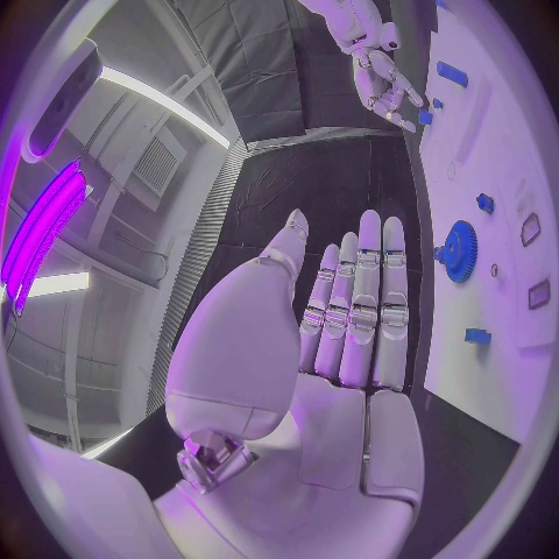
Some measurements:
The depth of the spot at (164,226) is 165 centimetres.
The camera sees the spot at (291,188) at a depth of 98 centimetres.
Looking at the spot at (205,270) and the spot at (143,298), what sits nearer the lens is the spot at (205,270).
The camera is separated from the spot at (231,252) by 104 centimetres.
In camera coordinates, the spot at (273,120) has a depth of 106 centimetres.
